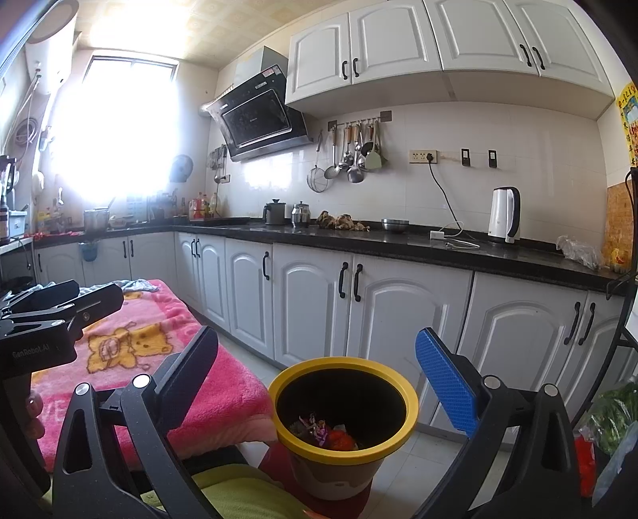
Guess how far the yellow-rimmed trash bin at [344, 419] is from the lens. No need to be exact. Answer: Somewhere near 20 inches.
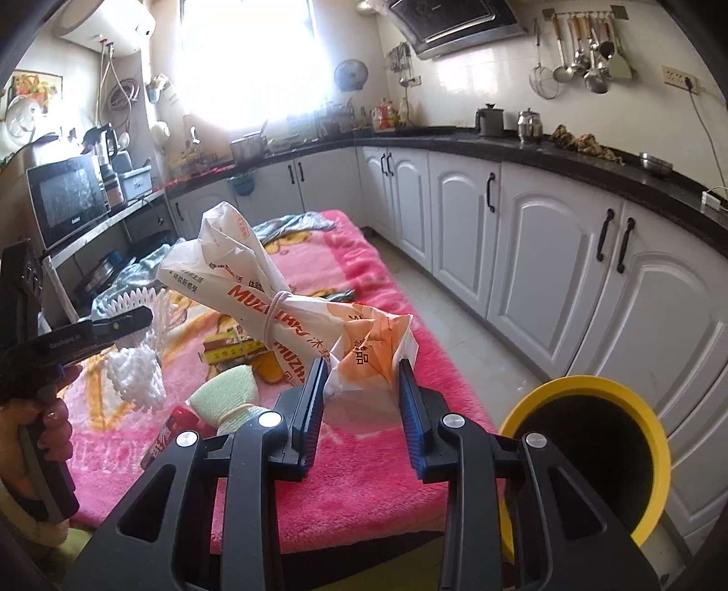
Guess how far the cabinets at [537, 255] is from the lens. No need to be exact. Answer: Somewhere near 26 inches.
